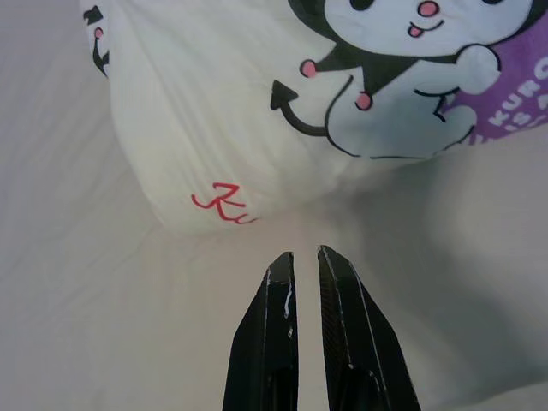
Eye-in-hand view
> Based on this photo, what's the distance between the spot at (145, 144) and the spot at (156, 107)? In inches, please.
About 1.1 inches.
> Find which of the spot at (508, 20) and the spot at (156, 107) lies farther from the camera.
The spot at (156, 107).
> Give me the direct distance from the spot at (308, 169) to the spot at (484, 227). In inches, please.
About 5.0 inches.
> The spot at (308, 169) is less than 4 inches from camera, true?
No.
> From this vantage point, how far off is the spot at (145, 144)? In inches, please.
About 9.9 inches.
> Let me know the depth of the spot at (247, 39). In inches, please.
About 8.3 inches.
